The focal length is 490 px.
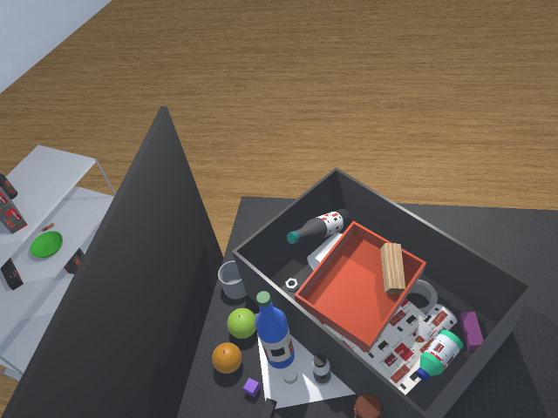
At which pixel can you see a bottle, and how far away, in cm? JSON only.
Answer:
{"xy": [322, 226], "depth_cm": 134.3}

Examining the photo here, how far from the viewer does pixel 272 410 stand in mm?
1205

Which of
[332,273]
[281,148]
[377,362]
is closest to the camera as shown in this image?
[377,362]

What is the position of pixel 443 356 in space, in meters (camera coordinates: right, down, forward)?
(0.377, 0.339, 1.128)

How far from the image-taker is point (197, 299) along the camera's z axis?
1787 millimetres

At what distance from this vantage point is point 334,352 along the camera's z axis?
3.748 feet

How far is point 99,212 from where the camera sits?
213.4 cm

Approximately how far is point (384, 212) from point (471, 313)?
34.7 cm

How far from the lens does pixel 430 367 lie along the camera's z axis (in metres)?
1.12

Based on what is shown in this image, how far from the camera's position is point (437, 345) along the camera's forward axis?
1146 millimetres

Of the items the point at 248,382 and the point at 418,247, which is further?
the point at 418,247

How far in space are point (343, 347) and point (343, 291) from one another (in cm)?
20.6

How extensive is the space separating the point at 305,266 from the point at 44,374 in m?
0.76

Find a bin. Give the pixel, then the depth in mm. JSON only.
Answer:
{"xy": [356, 287], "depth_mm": 1256}

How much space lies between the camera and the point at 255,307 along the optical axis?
4.640 ft

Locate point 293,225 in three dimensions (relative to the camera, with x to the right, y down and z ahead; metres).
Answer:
(0.041, 0.049, 1.414)

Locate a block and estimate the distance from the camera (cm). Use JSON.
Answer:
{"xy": [392, 268], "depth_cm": 121.8}

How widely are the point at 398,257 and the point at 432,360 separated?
255 millimetres

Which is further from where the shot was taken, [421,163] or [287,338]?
[421,163]

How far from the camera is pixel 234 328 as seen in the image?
51.53 inches
